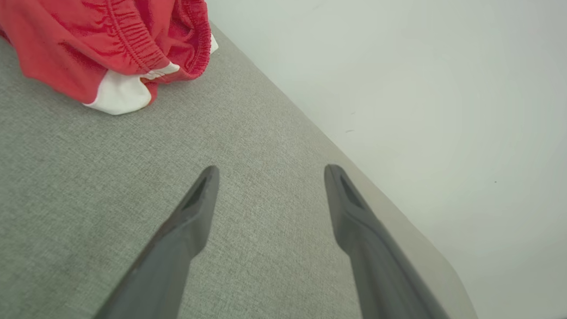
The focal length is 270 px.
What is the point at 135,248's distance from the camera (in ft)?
0.484

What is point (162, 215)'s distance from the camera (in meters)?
0.167

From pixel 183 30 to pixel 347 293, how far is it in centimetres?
29.5

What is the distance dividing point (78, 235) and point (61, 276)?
0.021m

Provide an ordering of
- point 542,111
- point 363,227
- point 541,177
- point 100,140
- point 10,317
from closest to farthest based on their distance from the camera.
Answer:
point 363,227 → point 10,317 → point 100,140 → point 542,111 → point 541,177

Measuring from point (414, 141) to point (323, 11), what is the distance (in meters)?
0.379

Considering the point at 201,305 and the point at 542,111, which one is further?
the point at 542,111

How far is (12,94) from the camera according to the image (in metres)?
0.139

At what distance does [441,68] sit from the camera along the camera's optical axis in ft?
1.885

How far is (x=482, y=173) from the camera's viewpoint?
0.698 meters

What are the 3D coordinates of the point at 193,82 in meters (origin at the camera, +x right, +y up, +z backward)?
(-0.090, 0.077, -0.259)

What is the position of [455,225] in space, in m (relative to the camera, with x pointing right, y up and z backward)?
(0.518, -0.198, -0.794)

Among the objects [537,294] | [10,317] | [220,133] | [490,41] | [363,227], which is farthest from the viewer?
[537,294]

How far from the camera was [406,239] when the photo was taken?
0.487m

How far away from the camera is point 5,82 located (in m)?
0.139

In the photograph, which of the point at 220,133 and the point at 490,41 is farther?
the point at 490,41

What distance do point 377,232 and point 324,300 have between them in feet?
0.610

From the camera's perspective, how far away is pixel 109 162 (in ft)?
0.525

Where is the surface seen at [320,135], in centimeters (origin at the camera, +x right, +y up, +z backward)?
(6.2, 3.9, -44.1)

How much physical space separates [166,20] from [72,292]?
186 millimetres

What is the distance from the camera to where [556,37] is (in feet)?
1.710

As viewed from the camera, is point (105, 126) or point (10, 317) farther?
point (105, 126)

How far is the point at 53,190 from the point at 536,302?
144.6 centimetres
